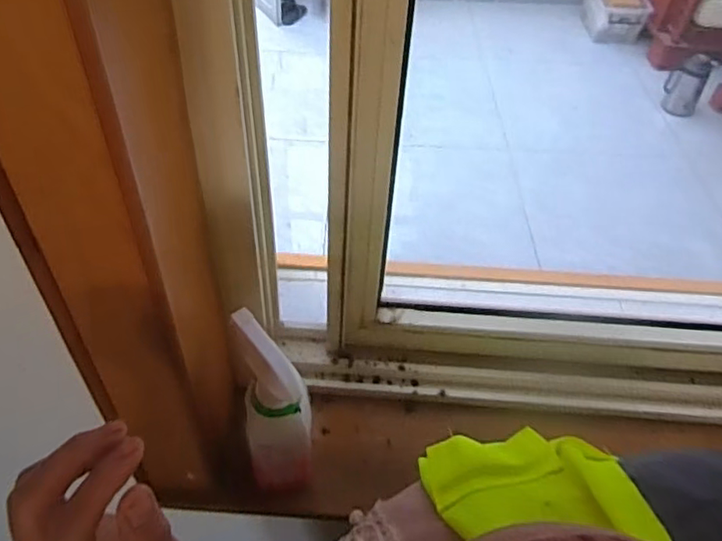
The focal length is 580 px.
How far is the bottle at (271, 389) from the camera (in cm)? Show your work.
Opposite edges: (245, 308), (270, 490)
True span ≈ 17.9 cm
Span in the image = √((270 − 245)² + (490 − 308)²) = 184 px
Distance from the camera = focal length × true span / span in the image = 580 × 17.9 / 184 = 56.4 cm
